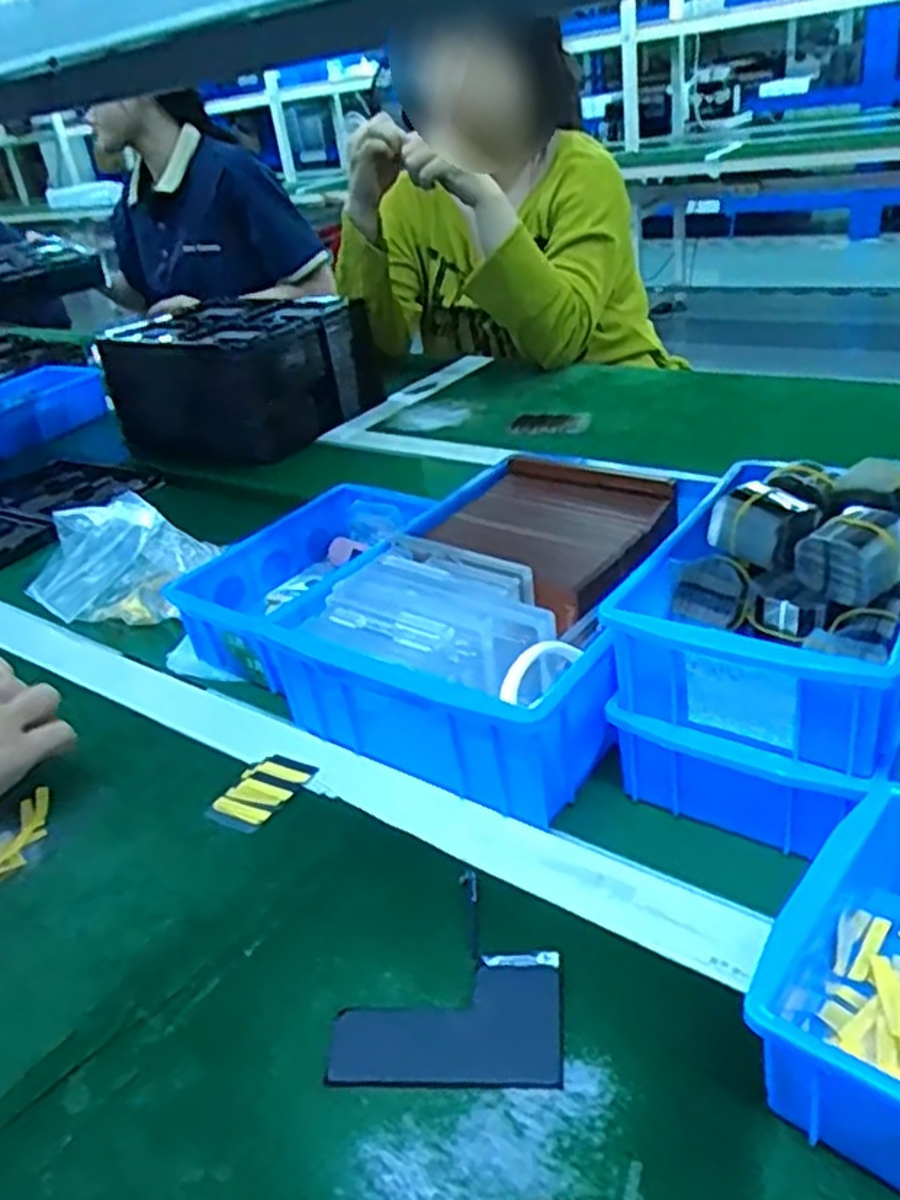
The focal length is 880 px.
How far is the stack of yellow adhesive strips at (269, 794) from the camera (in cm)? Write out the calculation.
Opposite edges: (225, 824), (294, 761)
Physical size ≈ 5.5 cm
Size in pixels = sqrt((294 - 225)^2 + (824 - 761)^2) = 93 px
Distance = focal length * physical size / size in pixels = 880 * 5.5 / 93 = 52.0 cm
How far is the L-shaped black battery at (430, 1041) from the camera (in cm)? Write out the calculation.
Opposite edges: (334, 1022), (562, 1022)
Physical size ≈ 9.7 cm
Size in pixels = 562 - 334 = 228 px
Distance = focal length * physical size / size in pixels = 880 * 9.7 / 228 = 37.4 cm
